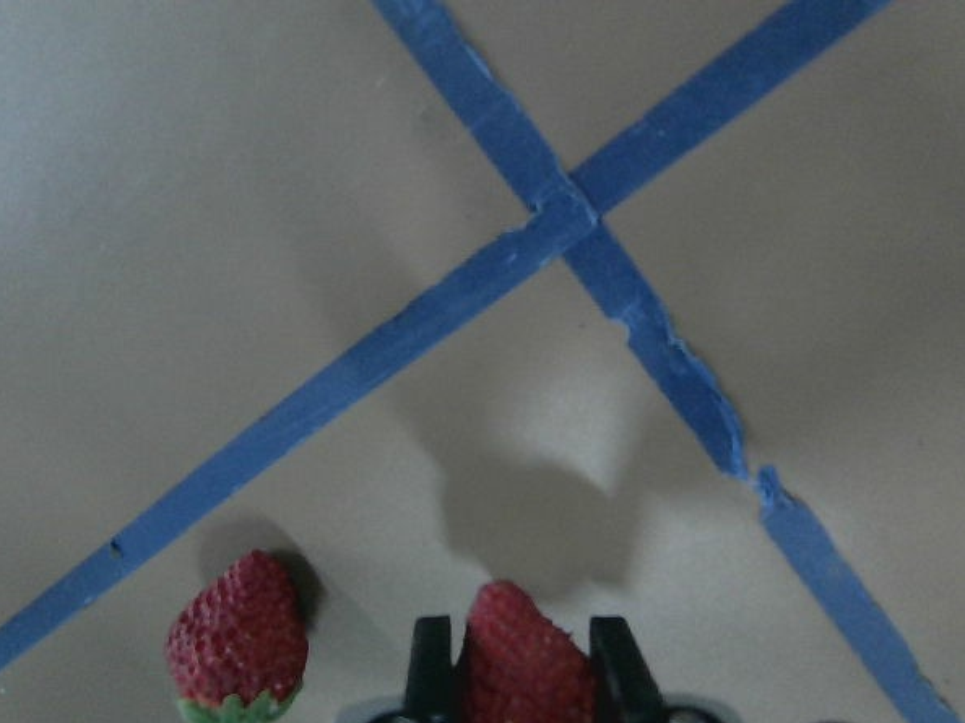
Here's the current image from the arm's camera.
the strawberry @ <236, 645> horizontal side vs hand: Left
